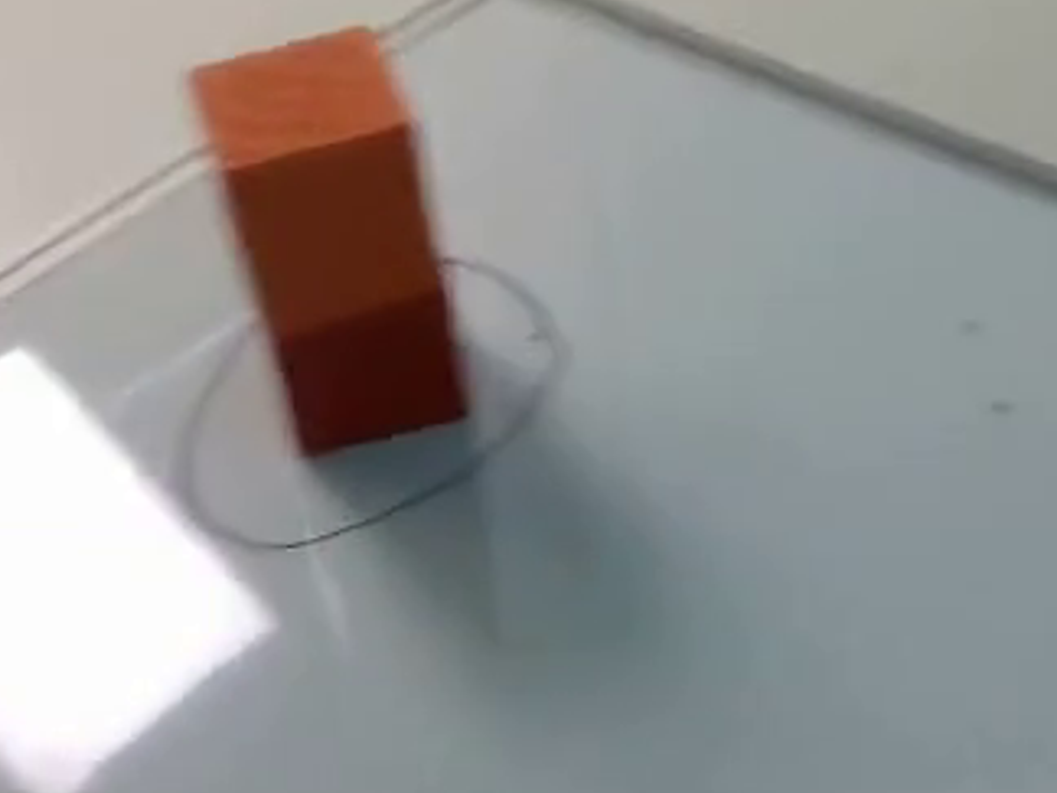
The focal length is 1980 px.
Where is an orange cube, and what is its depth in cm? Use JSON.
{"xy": [305, 119], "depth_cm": 49.8}
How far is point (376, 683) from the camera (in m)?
0.508
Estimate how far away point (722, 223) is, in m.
0.639
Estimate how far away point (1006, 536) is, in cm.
53.7
